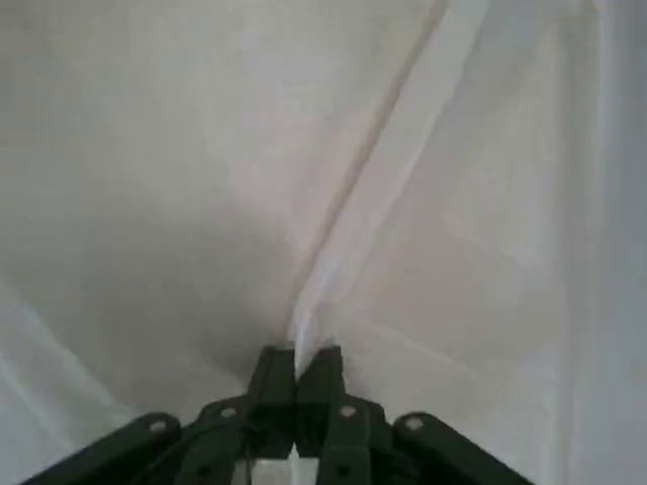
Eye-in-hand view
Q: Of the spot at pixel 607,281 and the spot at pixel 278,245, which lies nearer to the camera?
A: spot at pixel 278,245
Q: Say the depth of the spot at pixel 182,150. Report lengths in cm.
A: 15.4
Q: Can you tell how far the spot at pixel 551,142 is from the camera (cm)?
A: 18.3
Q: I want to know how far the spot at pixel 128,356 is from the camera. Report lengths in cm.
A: 15.8
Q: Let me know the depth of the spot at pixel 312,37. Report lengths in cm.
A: 15.9
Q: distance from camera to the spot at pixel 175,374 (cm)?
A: 16.2
